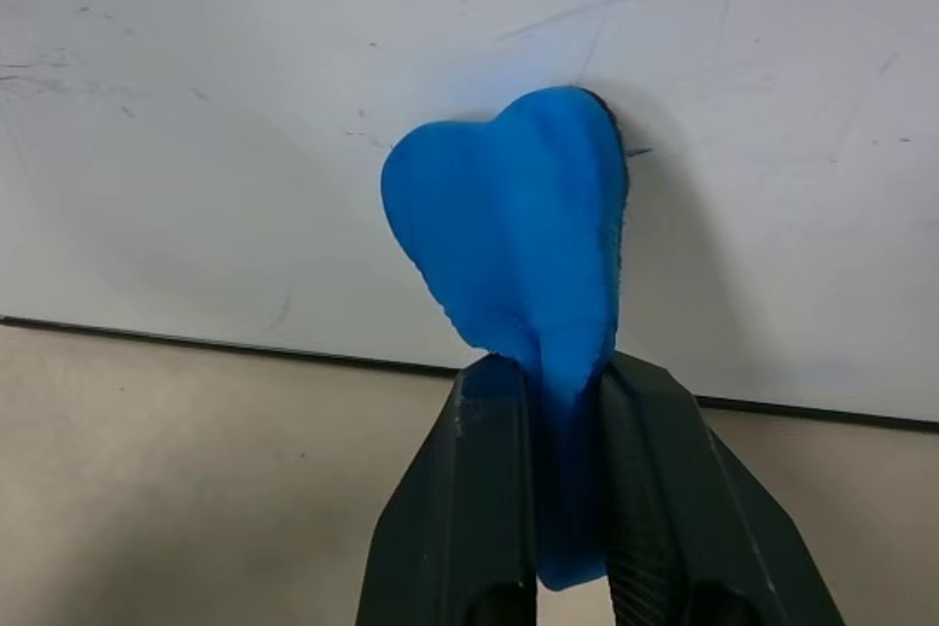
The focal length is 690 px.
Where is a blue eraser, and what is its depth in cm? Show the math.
Pixel: (505, 204)
Edge pixels: (487, 122), (601, 505)
Size in the image = √((601 - 487)² + (505 - 122)²) = 400 px
True size ≈ 5.1 cm
Distance = focal length × true size / size in the image = 690 × 5.1 / 400 = 8.8 cm
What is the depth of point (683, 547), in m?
0.062
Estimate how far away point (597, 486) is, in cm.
8.4
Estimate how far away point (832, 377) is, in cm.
14.7
